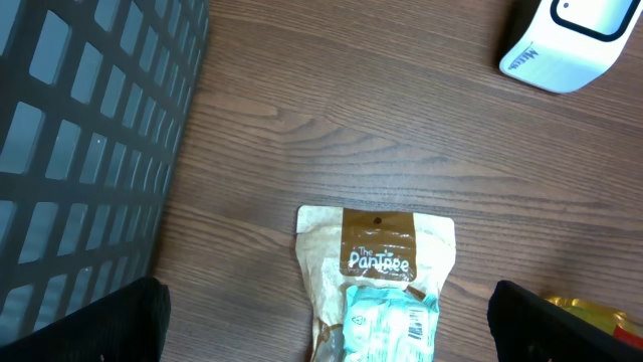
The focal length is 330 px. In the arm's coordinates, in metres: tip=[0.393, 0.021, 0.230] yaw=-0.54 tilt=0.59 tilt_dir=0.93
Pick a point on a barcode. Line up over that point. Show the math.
Barcode: pixel (416, 313)
Where the gripper would land: (304, 246)
Error right in the picture ≈ 0.094 m
Error up in the picture ≈ -0.051 m
Picture right, in the arm's axes = (cos(yaw), sin(yaw)) = (cos(-0.54), sin(-0.54)) = (0.858, -0.514)
Picture up, in the arm's axes = (-sin(yaw), cos(yaw)) = (0.514, 0.858)
Move = error right × picture right + error up × picture up = 0.094 × (0.858, -0.514) + (-0.051) × (0.514, 0.858) = (0.054, -0.092) m
New position = tip + move = (0.393, 0.021) + (0.054, -0.092) = (0.447, -0.071) m
Distance to move = √(0.054² + (-0.092)²) = 0.107 m
Lined up already (within 0.02 m)? 0.107 ≥ 0.02, so no
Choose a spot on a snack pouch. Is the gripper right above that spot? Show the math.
Snack pouch: pixel (376, 256)
Where the gripper would land: (304, 246)
Error right in the picture ≈ 0.065 m
Error up in the picture ≈ -0.007 m
Picture right, in the arm's axes = (cos(yaw), sin(yaw)) = (cos(-0.54), sin(-0.54)) = (0.858, -0.514)
Picture up, in the arm's axes = (-sin(yaw), cos(yaw)) = (0.514, 0.858)
Move = error right × picture right + error up × picture up = 0.065 × (0.858, -0.514) + (-0.007) × (0.514, 0.858) = (0.052, -0.039) m
New position = tip + move = (0.393, 0.021) + (0.052, -0.039) = (0.445, -0.018) m
Distance to move = √(0.052² + (-0.039)²) = 0.065 m
Lined up (within 0.02 m)? 0.065 ≥ 0.02, so no
